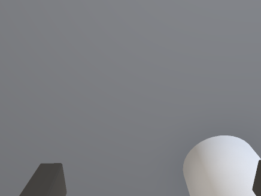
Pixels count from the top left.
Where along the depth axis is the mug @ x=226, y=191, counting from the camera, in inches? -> approximately 6.5 inches
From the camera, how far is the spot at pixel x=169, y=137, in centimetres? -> approximately 22.3 centimetres
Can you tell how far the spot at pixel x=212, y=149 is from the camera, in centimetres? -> approximately 20.8 centimetres
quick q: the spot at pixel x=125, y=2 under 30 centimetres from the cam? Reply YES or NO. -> YES
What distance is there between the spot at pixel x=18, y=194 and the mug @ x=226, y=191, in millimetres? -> approximately 214 millimetres
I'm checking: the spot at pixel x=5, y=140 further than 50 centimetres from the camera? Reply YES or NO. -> NO
